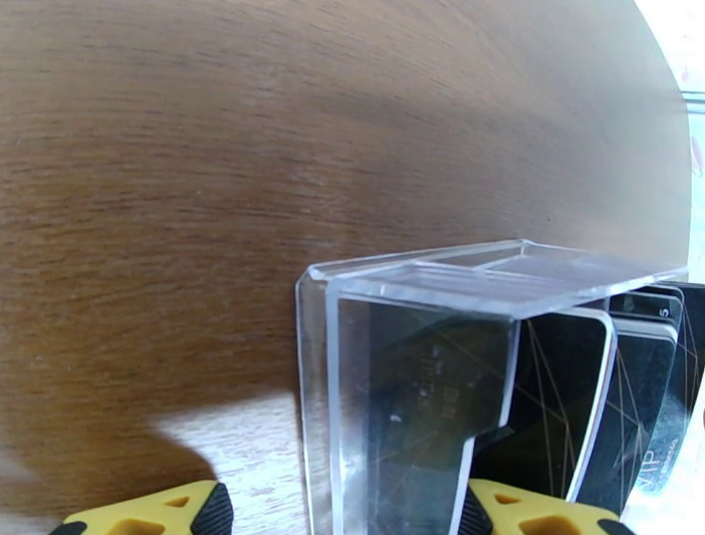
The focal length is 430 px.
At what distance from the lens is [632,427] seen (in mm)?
87

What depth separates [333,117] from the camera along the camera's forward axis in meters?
0.094

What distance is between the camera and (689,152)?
1.348 feet

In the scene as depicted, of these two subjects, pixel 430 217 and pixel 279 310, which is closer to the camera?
pixel 279 310

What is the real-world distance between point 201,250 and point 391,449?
0.060 m

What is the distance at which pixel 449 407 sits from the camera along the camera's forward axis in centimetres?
8.0

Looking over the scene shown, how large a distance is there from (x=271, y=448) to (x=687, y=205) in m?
0.566

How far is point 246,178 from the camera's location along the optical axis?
3.32 inches

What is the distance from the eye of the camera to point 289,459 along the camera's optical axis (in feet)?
0.325

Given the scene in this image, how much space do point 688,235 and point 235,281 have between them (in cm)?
60.1

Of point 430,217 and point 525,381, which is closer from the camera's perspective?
point 525,381

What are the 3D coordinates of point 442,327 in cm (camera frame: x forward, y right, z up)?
(8.0, 1.7, -1.2)

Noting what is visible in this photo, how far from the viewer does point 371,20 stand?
0.096m

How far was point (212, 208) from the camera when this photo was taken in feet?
0.265

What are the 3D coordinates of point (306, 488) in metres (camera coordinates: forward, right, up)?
(0.104, -0.012, -0.060)

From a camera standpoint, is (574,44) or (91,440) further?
(574,44)

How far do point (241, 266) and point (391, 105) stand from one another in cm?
5.6

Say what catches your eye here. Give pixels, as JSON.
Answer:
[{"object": "clear plastic rack", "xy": [406, 413]}]
